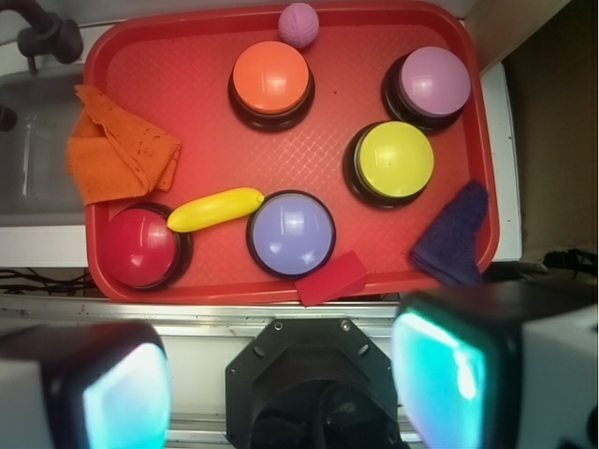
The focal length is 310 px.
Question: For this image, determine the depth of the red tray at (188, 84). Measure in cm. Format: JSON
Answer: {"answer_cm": 31.7}

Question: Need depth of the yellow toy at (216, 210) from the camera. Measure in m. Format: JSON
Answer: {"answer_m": 0.286}

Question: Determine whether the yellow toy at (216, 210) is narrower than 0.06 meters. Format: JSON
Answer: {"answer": true}

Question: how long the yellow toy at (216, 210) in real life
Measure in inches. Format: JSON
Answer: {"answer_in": 3.6}

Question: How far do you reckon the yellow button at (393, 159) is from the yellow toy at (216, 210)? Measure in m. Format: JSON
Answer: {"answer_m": 0.170}

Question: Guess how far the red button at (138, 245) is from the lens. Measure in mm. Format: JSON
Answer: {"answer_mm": 276}

